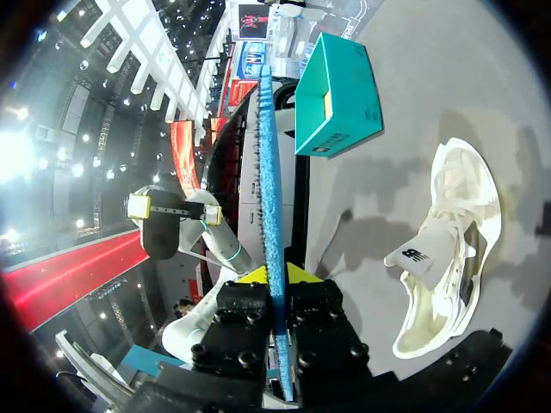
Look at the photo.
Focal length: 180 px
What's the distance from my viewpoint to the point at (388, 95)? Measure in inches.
12.6
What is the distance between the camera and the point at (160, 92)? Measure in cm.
476.8
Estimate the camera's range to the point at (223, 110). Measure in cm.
622.3
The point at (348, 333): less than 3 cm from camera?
No
